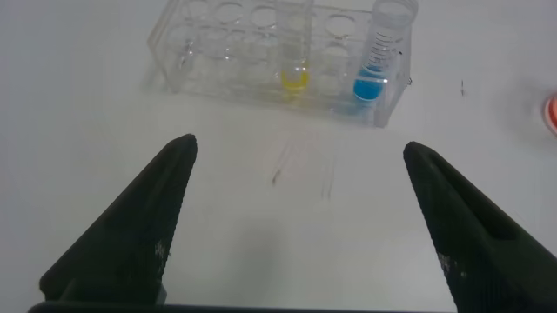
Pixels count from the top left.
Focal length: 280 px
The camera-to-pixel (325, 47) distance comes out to 10.8 in.
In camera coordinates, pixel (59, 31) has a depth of 14.9 in.
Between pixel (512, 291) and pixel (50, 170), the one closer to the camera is pixel (512, 291).
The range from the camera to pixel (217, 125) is 12.1 in.
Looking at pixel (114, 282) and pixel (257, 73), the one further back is pixel (257, 73).
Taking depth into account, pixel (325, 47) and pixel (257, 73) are 3.3 in apart.
